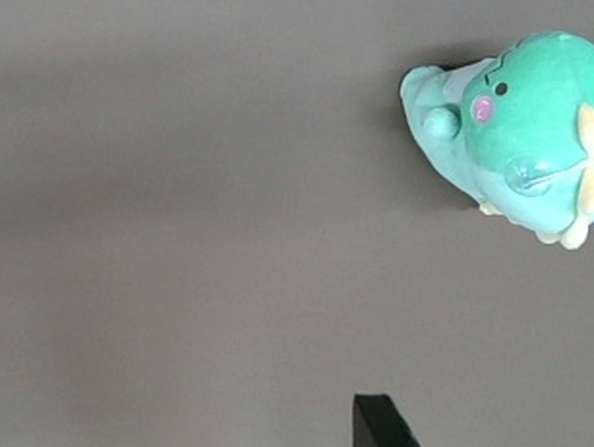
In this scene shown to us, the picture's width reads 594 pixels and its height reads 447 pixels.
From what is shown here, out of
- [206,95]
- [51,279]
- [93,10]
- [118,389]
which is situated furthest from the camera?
[118,389]

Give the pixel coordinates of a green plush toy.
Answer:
(536, 138)

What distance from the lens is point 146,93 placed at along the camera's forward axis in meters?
0.58

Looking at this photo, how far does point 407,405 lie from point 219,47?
1.205 feet

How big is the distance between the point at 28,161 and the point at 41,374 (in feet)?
0.66

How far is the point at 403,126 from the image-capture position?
62.1cm

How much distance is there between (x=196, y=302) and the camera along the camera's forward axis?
658 mm

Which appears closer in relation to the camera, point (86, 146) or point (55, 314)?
point (86, 146)

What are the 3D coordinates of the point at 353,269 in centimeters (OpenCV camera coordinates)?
(4.5, 3.8, 66.3)

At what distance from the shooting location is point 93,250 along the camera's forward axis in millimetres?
628

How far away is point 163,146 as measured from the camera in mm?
602

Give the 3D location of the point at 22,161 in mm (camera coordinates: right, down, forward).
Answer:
(-226, -50, 592)

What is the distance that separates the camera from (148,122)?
1.947ft

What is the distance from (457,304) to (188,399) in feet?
0.83

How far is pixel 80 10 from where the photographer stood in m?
0.55

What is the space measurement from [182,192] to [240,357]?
6.40 inches

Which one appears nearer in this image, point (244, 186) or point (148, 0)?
point (148, 0)

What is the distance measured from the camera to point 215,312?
66.3cm
